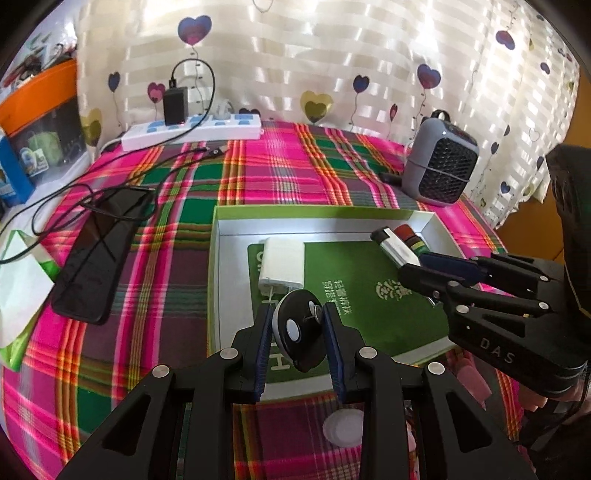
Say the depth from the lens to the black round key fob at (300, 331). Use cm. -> ~10.4 cm
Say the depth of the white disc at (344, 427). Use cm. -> ~10.2 cm
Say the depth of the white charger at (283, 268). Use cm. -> ~16.4 cm
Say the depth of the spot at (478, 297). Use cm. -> ~9.0 cm
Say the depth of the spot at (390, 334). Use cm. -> ~16.3 cm
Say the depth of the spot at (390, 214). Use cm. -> ~22.0 cm
